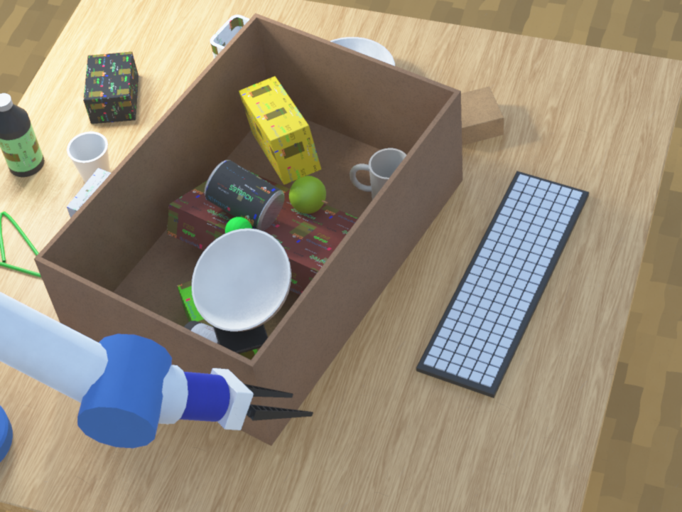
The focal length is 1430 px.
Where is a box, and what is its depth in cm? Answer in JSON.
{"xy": [480, 116], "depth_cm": 248.8}
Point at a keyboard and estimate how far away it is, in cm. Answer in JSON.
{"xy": [503, 284], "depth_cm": 229.9}
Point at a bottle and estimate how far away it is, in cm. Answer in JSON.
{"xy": [18, 140], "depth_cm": 247.7}
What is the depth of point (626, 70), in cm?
258.9
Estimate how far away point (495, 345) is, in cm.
222.8
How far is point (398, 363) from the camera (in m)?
2.244
